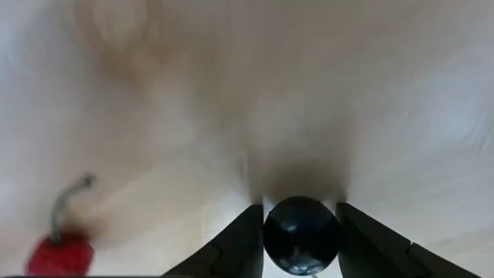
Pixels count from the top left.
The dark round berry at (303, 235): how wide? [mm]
25
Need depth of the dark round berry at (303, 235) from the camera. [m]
0.092
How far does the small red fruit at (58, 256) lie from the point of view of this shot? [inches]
4.3
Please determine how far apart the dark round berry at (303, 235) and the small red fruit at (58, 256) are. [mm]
89
